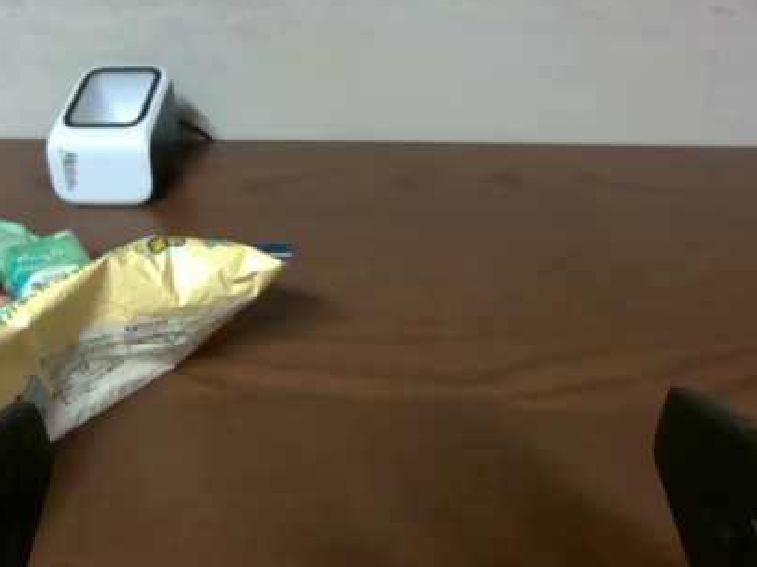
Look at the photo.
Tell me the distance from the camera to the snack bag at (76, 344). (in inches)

roughly 11.1 in

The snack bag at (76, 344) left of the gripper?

yes

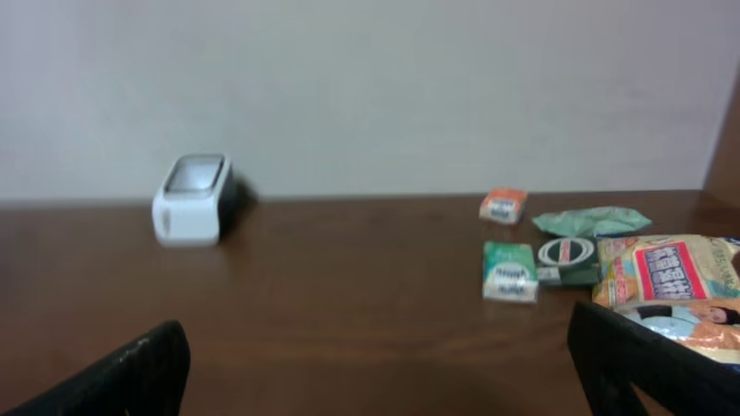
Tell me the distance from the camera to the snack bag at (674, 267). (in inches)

roughly 14.0 in

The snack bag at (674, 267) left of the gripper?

no

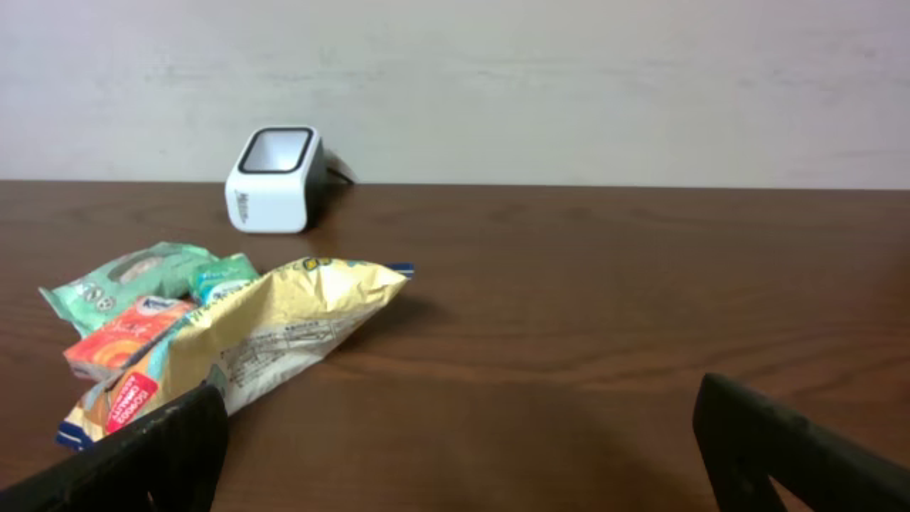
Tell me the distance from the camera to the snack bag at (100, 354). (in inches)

roughly 12.4 in

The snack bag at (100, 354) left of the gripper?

yes

